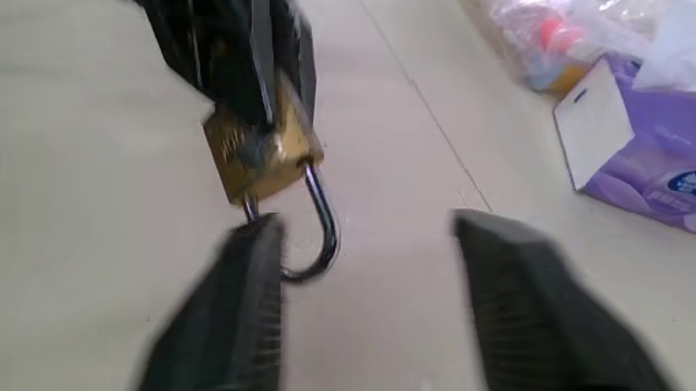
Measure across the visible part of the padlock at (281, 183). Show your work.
Actual span ~ 2.1 cm
Endpoints: (235, 204), (317, 167)
Span in the image = sqrt((317 - 235)**2 + (204 - 167)**2) = 90 px
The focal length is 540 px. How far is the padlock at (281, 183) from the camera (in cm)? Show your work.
Depth = focal length * actual span / span in the image = 540 * 2.1 / 90 = 12.6 cm
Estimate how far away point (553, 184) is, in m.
0.365
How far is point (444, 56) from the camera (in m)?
0.422
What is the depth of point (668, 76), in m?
0.345
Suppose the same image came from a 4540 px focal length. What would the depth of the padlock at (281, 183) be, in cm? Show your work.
Depth = focal length * actual span / span in the image = 4540 * 2.1 / 90 = 105.9 cm
